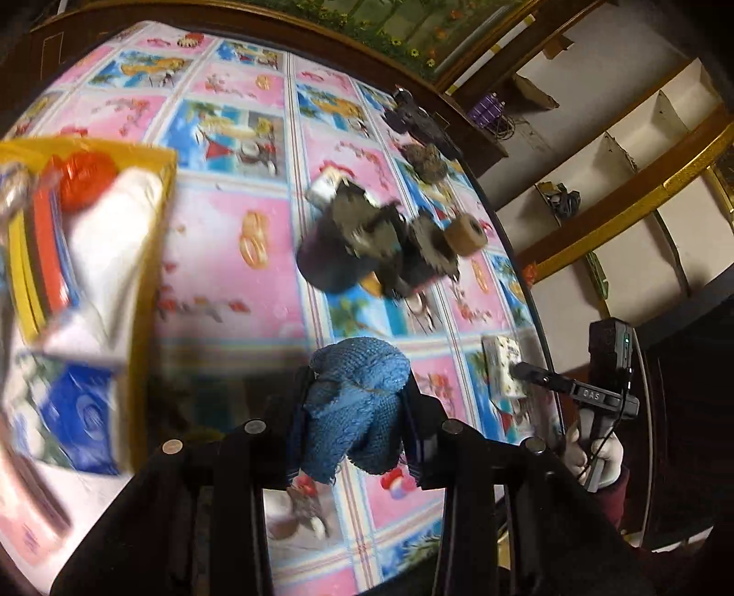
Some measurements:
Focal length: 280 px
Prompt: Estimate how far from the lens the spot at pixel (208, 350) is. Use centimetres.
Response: The camera is 14.9 centimetres from the spot at pixel (208, 350).

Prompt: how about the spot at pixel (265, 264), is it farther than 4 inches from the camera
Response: Yes.

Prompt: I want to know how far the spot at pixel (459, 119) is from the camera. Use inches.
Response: 46.5 inches or so.

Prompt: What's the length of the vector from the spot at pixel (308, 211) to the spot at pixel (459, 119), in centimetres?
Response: ~141.2 centimetres

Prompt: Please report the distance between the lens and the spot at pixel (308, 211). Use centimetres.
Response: Close to 23.8 centimetres.

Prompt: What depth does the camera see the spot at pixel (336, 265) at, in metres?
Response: The spot at pixel (336, 265) sits about 0.185 metres away.

